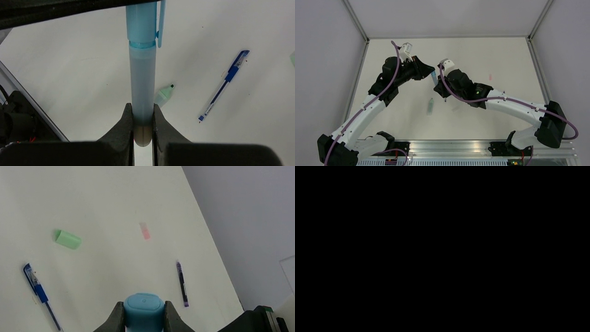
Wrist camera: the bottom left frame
[request] Would a 10 cm advance of the TCP along its approach vector fall short of the green cap at (67, 239)?
[reply] Yep.
[request] If the gripper were to line up with the green cap at (67, 239), would it shift left or right?
[reply] Left.
[request] how much further does the gripper need to advance to be level with the pinkish cap at (144, 231)
Measure in cm.
[reply] Approx. 37.1 cm.
[request] distance gripper fingertips→the light blue pen cap at (144, 311) (cm)?
[reply] Approx. 1.4 cm.
